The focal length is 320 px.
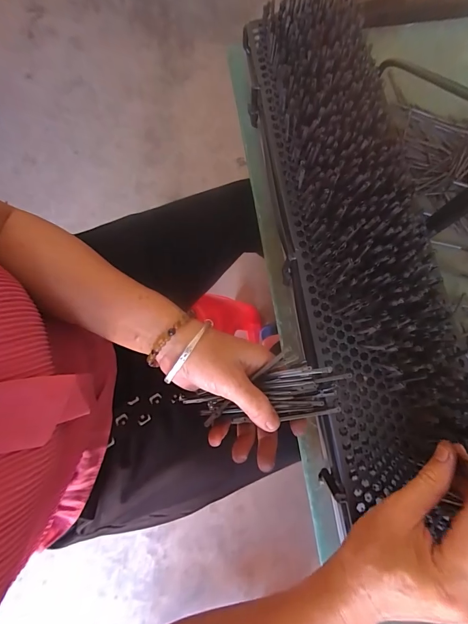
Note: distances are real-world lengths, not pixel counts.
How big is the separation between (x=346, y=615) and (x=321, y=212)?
29.9 centimetres

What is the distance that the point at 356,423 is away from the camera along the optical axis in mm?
279

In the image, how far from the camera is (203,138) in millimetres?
1082

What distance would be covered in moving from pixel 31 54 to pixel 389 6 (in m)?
1.423

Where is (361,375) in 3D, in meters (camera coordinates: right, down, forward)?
(0.121, 0.056, 0.286)

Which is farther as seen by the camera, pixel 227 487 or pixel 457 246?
pixel 227 487

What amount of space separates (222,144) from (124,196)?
38.2cm

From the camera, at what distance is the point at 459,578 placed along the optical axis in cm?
17.5

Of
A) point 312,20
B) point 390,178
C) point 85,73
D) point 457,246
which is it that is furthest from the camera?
point 85,73

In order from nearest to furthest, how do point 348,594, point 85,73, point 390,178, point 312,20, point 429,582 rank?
point 429,582
point 348,594
point 390,178
point 312,20
point 85,73

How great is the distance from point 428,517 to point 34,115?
1.586 m

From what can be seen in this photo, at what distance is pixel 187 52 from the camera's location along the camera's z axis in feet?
3.835

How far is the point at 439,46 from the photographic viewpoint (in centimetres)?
39.7

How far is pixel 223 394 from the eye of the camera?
267 millimetres

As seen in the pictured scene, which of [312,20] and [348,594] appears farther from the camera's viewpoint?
[312,20]

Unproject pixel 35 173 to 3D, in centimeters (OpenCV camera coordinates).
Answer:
(-68.1, -50.7, 120.1)

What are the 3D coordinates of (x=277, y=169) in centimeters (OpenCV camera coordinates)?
(5.1, -15.8, 32.5)

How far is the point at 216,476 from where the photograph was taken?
420 millimetres

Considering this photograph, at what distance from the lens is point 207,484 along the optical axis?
41.9 cm

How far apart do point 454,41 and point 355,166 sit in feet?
1.218

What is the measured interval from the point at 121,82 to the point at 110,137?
1.152 feet

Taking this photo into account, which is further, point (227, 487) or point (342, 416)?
point (227, 487)

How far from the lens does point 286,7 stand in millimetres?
322
